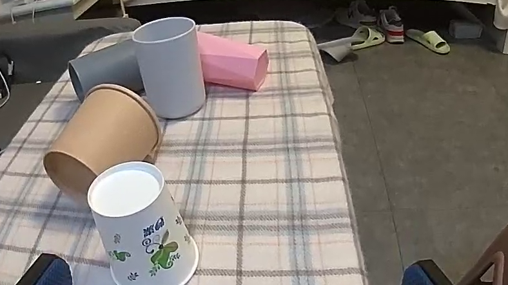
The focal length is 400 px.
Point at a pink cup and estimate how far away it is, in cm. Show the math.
Position in the image: (233, 60)
Edges: (224, 87), (235, 40)
Size in the image = √((235 - 224)² + (87 - 40)²) = 48 px
Real size ≈ 6.0 cm
Distance = focal length × real size / size in the image = 400 × 6.0 / 48 = 50.0 cm
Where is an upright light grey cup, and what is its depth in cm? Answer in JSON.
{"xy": [171, 73], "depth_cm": 41.8}
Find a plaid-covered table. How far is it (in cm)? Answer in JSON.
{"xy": [277, 215], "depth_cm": 32.8}
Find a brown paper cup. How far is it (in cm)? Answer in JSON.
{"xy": [103, 137], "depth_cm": 32.7}
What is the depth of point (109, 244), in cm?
24.9
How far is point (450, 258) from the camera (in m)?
0.823
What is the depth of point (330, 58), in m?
1.619
